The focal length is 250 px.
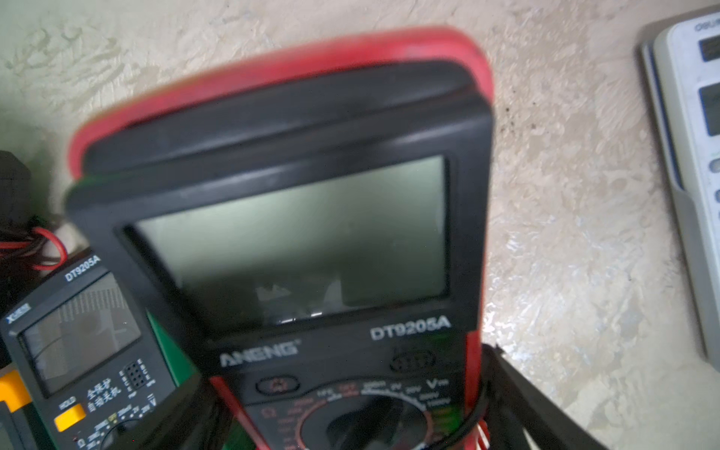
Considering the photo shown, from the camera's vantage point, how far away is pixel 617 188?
13.9 cm

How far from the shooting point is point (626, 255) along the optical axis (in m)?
0.14

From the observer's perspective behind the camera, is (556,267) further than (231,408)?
Yes

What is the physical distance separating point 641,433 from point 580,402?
37 mm

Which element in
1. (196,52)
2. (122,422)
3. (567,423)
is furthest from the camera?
(196,52)

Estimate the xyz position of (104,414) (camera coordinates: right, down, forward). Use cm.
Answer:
(-12.4, 8.8, 12.4)

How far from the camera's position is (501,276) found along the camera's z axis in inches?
5.65

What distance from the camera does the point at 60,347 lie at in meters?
0.13

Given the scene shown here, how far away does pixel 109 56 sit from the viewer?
0.15 metres

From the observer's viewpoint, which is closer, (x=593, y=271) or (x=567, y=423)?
(x=567, y=423)

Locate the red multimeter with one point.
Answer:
(295, 233)

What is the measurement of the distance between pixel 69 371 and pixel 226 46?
18.2 cm

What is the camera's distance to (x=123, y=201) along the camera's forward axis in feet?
0.17

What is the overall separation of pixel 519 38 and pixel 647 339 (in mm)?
172

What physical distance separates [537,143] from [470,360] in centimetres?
12.3

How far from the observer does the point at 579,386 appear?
142 mm

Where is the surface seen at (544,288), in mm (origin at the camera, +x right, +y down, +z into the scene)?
(107, 35, 142)

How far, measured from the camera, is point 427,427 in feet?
0.28
